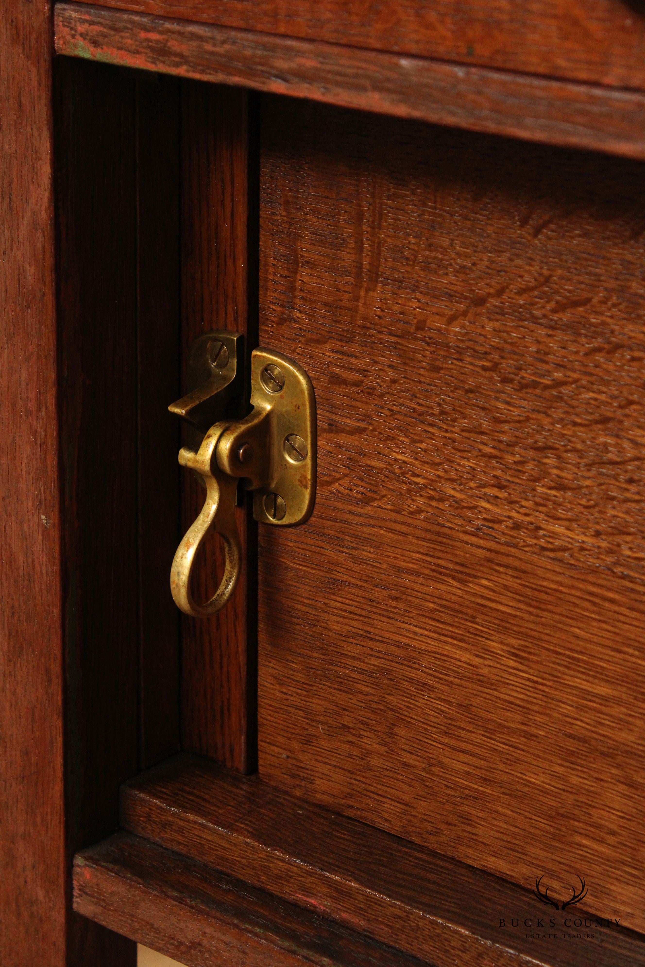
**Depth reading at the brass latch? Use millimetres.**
Approx. 494 millimetres.

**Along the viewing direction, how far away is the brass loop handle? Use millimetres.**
Approx. 498 millimetres.

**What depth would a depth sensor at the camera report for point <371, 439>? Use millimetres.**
Approx. 486 millimetres.

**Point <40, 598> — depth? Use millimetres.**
Approx. 506 millimetres.

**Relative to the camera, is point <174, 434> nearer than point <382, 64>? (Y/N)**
N.

